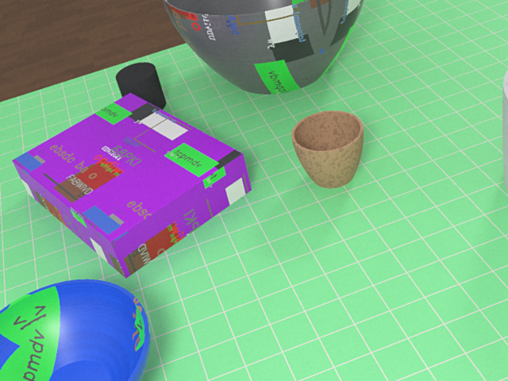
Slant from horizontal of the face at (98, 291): 73 degrees
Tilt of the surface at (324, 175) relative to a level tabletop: 74 degrees
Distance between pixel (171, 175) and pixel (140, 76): 0.158 meters
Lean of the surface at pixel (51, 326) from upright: 44 degrees
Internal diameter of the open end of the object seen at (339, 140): 0.048 meters
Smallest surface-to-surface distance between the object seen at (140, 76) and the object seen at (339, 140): 0.171 meters
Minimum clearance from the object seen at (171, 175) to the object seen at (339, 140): 0.037 meters
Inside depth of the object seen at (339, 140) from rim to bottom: 0.038 meters
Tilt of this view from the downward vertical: 52 degrees
